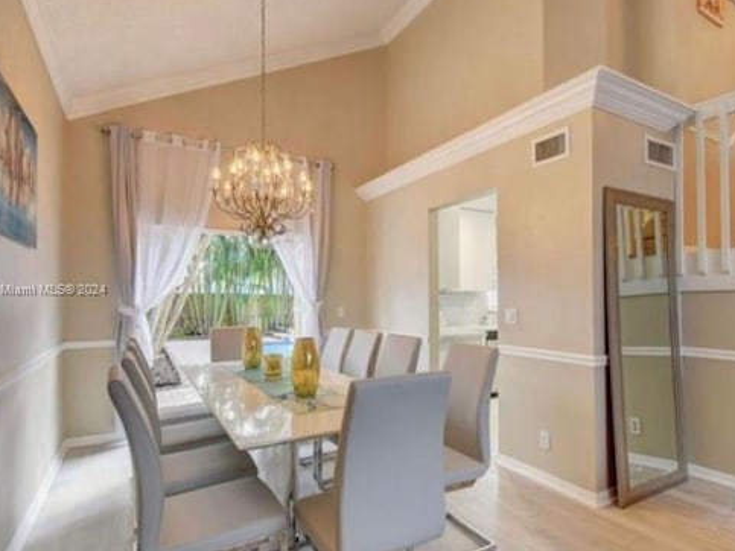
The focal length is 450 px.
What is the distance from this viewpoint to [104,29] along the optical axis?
332cm

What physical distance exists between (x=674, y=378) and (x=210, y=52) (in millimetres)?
4680

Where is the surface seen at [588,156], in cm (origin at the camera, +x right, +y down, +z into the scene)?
(140, -75, 278)

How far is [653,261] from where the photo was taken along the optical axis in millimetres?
3076

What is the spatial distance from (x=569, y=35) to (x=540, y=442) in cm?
304

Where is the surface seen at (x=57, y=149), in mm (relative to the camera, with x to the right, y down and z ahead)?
(-2473, -1001, 3892)

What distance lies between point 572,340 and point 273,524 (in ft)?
6.94

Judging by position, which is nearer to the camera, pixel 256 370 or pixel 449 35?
pixel 256 370

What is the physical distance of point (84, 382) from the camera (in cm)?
417

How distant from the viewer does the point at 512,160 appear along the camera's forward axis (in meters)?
3.35

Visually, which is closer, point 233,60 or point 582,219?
point 582,219

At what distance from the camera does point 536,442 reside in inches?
122

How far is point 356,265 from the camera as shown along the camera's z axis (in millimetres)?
5378

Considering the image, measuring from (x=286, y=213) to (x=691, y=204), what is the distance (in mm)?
3106

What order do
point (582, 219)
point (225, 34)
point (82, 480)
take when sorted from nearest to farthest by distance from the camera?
point (582, 219)
point (82, 480)
point (225, 34)

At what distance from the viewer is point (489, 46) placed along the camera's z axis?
12.9 ft

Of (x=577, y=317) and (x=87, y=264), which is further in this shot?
(x=87, y=264)

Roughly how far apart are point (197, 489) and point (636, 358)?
9.06 ft

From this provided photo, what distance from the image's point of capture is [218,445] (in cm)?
259

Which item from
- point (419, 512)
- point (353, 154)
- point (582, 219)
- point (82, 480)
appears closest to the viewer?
point (419, 512)

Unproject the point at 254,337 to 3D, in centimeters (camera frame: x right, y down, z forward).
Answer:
(-80, 45, 332)

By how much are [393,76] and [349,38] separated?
25.2 inches

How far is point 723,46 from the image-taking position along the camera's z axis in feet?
13.0
